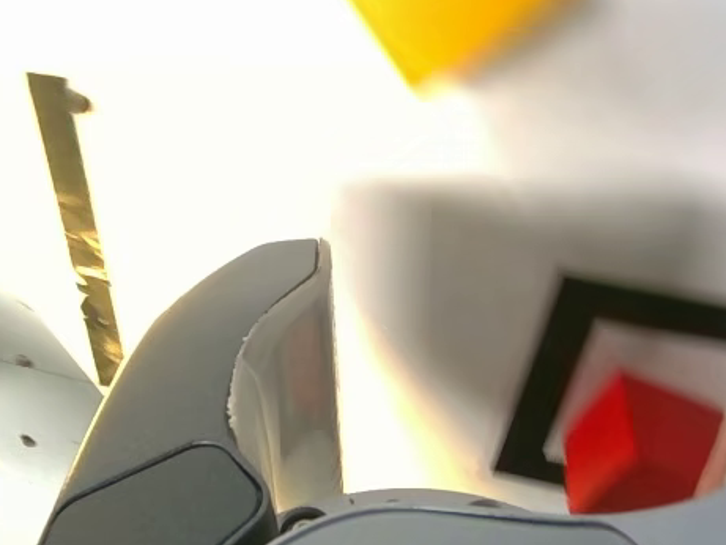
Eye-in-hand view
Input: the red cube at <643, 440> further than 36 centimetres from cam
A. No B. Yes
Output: A.
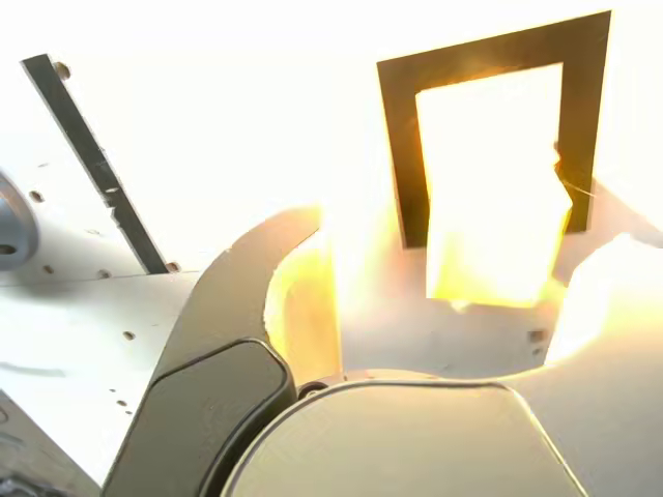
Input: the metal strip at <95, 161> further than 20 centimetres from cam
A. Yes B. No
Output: A.
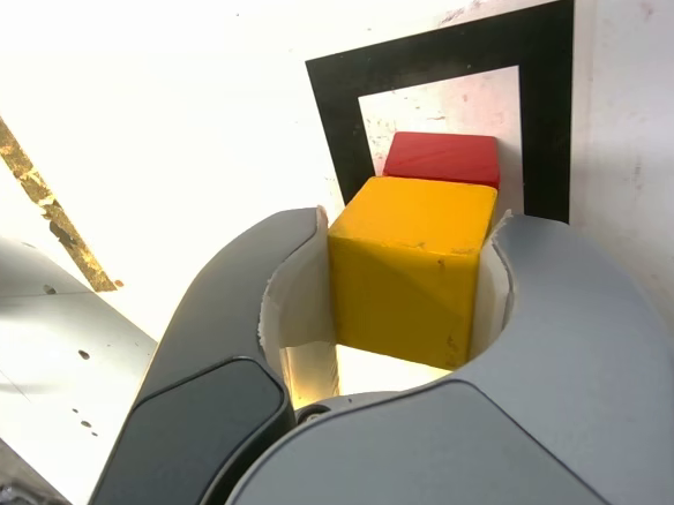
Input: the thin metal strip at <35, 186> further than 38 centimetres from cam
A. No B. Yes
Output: A.
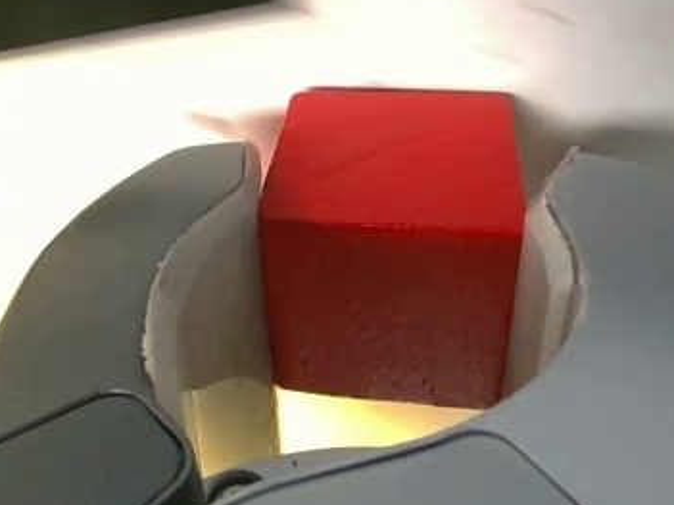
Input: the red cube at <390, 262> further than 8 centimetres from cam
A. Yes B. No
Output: A.
